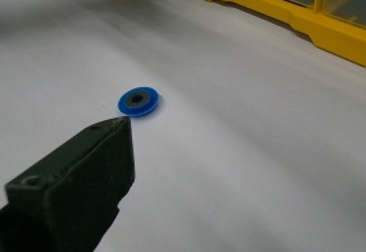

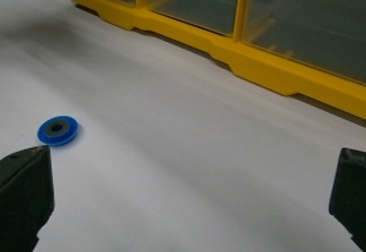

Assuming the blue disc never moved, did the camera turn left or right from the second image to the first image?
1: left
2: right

1

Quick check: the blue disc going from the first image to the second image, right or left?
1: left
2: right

1

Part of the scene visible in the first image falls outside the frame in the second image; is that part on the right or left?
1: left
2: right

1

